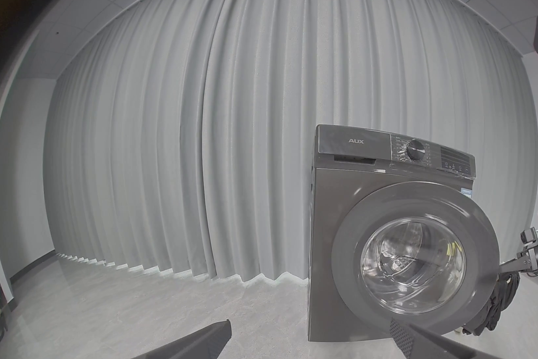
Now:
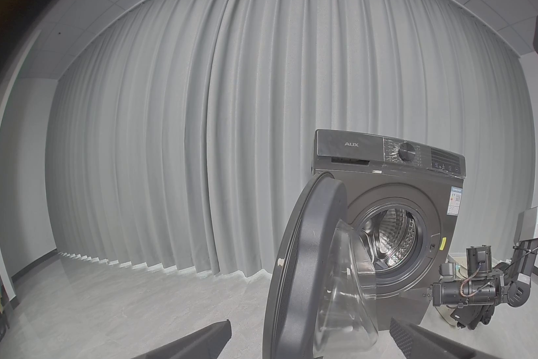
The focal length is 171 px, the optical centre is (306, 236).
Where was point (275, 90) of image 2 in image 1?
[274, 87]
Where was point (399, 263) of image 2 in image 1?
[404, 269]
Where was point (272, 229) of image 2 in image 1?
[270, 231]
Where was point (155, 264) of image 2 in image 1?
[152, 267]
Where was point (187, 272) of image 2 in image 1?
[184, 275]
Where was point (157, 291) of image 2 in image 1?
[153, 295]
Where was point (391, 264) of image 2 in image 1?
[395, 269]
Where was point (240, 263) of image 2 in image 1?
[238, 267]
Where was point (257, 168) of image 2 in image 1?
[255, 168]
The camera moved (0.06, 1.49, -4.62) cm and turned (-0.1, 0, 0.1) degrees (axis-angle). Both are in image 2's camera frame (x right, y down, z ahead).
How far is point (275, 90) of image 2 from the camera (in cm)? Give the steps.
In image 1: (274, 87)
Lens distortion: too large to triangulate
Depth by eye ≈ 81.4 cm
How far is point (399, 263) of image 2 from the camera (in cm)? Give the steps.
In image 1: (404, 269)
Lens distortion: too large to triangulate
Depth by eye ≈ 68.4 cm
